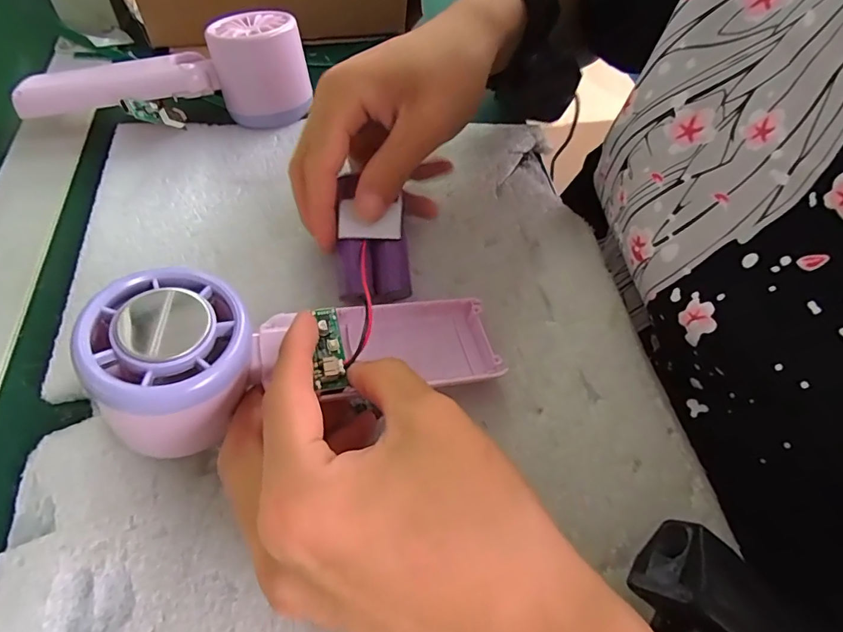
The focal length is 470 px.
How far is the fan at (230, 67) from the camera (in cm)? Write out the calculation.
Edges: (14, 88), (312, 88)
Actual size ≈ 18.3 cm
Size in pixels = 312 - 14 = 298 px
Depth = focal length * actual size / size in pixels = 470 * 18.3 / 298 = 28.9 cm
